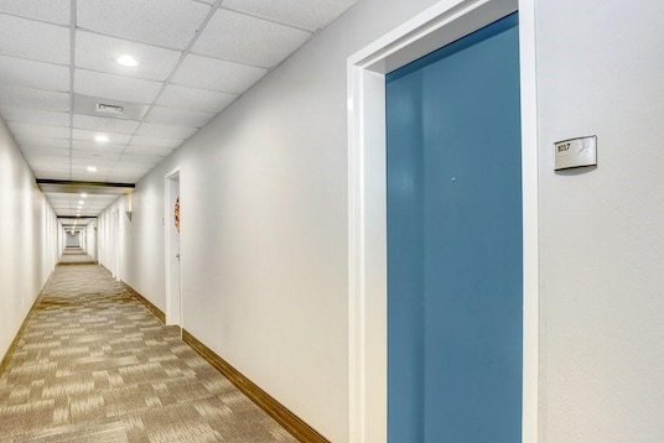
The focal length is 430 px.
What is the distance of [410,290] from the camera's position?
2070 millimetres

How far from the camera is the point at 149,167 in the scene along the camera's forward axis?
7197 mm

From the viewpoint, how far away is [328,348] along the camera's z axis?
2.40 m

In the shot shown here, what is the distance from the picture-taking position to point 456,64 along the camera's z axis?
1.84m

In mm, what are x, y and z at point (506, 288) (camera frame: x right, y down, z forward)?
(656, 255, 1598)

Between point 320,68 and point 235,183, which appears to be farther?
point 235,183

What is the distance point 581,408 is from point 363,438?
3.89 feet

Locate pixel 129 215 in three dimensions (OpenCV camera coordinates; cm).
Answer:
(-450, -11, 968)

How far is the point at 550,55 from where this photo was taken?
1.29 metres

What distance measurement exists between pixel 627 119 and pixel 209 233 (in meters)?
3.85

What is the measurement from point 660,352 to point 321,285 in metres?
1.68

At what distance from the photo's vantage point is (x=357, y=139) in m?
2.17

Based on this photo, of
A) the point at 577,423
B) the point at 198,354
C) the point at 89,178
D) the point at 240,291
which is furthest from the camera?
the point at 89,178

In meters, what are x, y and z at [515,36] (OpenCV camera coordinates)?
(0.67, -0.67, 1.57)

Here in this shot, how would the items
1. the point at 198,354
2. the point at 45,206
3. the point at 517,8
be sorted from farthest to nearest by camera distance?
the point at 45,206
the point at 198,354
the point at 517,8

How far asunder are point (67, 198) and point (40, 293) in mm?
4540

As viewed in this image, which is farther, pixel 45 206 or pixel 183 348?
pixel 45 206

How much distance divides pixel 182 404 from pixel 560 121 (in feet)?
10.2

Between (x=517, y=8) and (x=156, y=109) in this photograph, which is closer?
(x=517, y=8)

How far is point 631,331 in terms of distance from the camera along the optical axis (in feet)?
3.56

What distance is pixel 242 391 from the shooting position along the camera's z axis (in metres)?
3.45

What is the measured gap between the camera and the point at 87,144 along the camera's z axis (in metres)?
5.46

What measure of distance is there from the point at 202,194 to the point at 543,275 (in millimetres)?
3928
